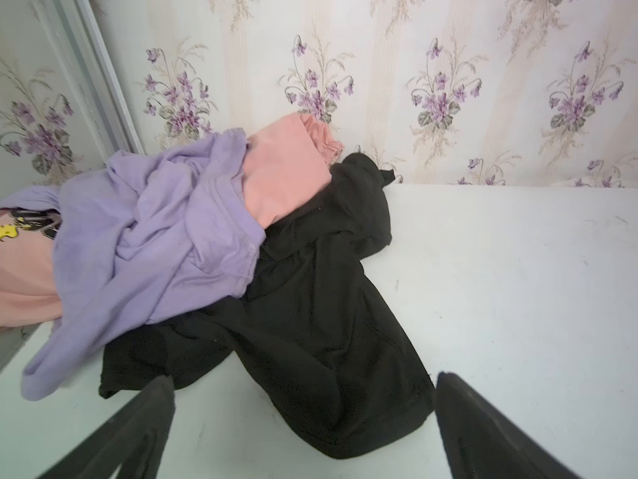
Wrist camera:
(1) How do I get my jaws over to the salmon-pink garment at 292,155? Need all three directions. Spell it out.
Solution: Two centimetres left, then two centimetres up, then thirty-one centimetres forward
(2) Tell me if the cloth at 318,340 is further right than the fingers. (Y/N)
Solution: Y
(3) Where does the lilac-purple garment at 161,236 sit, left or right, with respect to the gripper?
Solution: Left
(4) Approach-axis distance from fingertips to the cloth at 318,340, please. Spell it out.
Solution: Twelve centimetres
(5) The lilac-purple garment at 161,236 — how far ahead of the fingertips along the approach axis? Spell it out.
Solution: Seventeen centimetres
